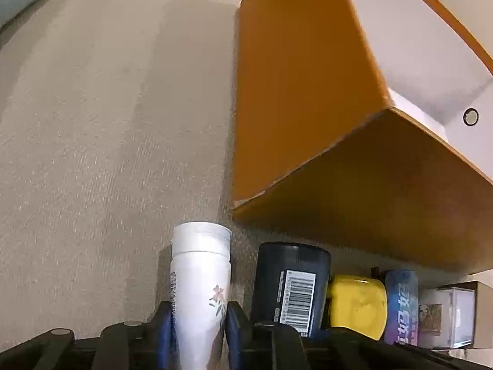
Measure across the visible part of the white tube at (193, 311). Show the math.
True span ~ 2.1 cm
Edge pixels: (172, 311), (225, 312)
Apparent span = sqrt((225 - 172)**2 + (312 - 311)**2) = 53 px
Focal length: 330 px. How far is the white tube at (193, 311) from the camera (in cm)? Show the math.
Depth = focal length * true span / apparent span = 330 * 2.1 / 53 = 13.1 cm
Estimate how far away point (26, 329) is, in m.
0.130
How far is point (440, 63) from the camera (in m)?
0.245
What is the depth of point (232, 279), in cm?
17.0
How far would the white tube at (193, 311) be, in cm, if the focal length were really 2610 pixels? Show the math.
Depth = focal length * true span / apparent span = 2610 * 2.1 / 53 = 103.4 cm
